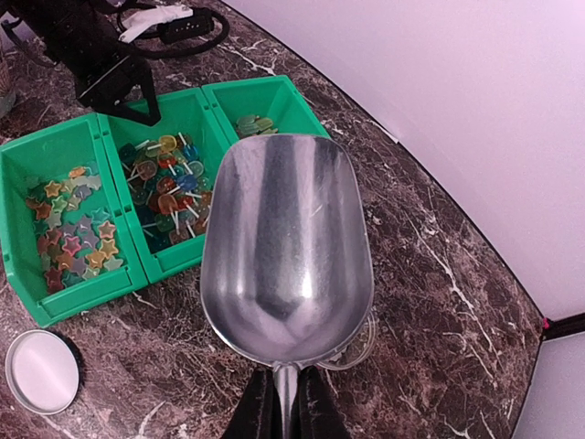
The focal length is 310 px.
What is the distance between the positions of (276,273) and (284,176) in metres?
0.038

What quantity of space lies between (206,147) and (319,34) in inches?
14.04

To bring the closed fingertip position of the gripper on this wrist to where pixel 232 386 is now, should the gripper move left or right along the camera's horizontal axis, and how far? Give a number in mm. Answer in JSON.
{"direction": "left", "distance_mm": 52}

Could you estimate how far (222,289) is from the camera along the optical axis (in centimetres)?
10.0

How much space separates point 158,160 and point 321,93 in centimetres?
31.2

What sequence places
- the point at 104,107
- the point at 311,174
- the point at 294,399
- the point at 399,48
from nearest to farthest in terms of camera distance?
1. the point at 294,399
2. the point at 311,174
3. the point at 104,107
4. the point at 399,48

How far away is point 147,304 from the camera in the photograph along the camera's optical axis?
293mm

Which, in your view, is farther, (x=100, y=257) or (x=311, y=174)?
(x=100, y=257)

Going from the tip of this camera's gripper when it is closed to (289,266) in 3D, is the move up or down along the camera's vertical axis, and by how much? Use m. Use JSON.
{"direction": "up", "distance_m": 0.036}

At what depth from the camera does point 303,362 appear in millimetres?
86

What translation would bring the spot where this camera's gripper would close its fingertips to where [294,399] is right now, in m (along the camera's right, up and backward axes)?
(0.002, 0.006, 0.022)

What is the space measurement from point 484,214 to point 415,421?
0.394 m

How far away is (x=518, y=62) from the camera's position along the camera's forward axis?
0.327m

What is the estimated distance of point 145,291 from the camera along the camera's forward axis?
298 millimetres

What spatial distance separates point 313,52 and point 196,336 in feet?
1.759

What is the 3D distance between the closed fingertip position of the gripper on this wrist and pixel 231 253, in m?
0.046

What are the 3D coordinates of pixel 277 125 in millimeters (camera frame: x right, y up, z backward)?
(-9, 131, -422)

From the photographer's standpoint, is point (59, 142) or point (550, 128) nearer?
point (59, 142)

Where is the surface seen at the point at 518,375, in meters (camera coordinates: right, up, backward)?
(0.425, -0.281, -0.407)

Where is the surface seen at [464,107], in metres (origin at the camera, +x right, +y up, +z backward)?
(0.295, 0.184, -0.431)

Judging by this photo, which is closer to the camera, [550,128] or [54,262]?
[54,262]

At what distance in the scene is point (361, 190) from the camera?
44.9 centimetres

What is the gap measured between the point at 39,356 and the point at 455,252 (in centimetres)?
58.6

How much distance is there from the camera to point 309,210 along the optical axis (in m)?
0.114

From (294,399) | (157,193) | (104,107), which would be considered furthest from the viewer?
(157,193)

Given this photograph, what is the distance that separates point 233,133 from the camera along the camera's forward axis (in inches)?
12.47

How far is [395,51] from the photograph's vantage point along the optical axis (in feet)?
1.486
